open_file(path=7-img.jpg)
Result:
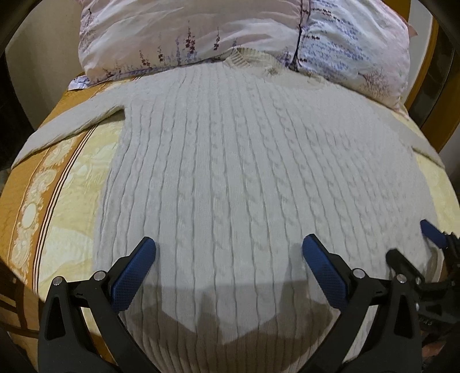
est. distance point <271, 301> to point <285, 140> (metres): 0.148
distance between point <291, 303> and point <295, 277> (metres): 0.018
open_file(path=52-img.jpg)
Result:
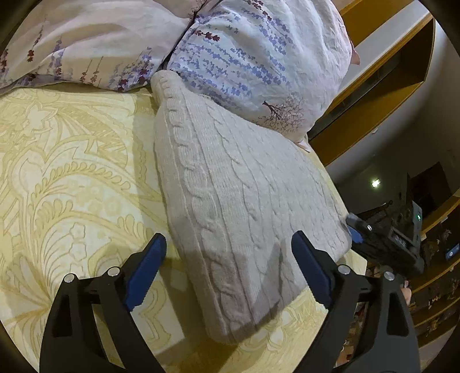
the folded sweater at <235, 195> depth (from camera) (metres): 0.119
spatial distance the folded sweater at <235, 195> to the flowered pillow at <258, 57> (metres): 0.205
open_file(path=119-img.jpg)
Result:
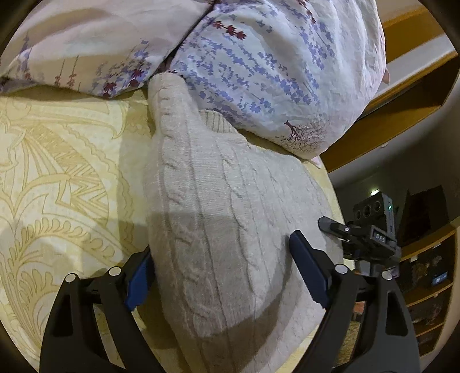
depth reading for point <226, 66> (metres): 0.134
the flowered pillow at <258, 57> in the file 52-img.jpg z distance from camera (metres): 0.196
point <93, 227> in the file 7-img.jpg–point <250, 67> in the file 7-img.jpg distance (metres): 0.347
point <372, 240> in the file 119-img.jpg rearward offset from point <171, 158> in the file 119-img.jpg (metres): 0.066
